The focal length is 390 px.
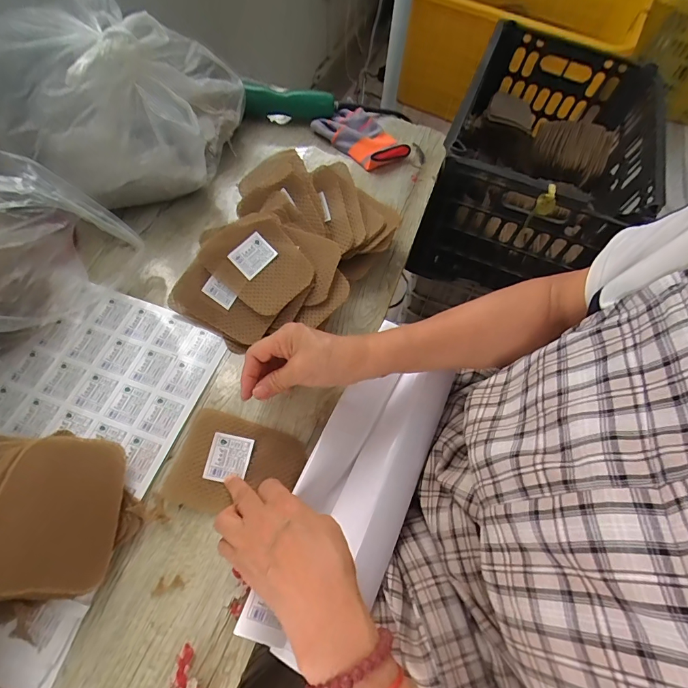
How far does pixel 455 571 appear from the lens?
0.336 metres

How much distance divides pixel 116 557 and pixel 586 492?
14.79 inches

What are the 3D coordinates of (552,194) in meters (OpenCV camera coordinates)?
(0.297, -0.213, 0.555)

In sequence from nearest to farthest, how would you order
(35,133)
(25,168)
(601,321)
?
(601,321) → (25,168) → (35,133)

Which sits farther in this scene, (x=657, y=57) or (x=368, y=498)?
(x=657, y=57)

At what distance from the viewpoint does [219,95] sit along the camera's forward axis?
57.9 cm

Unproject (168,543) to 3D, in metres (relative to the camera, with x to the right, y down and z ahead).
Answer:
(-0.160, 0.182, 0.356)

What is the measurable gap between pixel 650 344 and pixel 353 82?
181.6cm

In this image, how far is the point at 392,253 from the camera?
52.7 centimetres

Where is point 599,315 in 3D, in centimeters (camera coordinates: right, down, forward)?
(17.8, -2.0, 27.3)

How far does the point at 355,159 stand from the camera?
623 millimetres

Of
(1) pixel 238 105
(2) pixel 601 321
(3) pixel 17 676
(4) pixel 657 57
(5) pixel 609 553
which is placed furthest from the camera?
(4) pixel 657 57

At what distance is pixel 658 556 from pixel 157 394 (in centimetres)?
42.2

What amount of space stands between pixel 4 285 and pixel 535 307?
52.6cm

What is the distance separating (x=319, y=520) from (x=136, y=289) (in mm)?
370

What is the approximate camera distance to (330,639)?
0.244 metres

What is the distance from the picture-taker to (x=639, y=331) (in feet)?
0.767

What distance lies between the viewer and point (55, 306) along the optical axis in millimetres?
437

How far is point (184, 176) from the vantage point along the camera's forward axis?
1.730 feet

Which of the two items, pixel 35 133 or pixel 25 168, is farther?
pixel 35 133

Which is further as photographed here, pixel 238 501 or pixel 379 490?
pixel 379 490

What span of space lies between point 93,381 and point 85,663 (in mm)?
252

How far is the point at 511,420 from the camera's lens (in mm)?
282
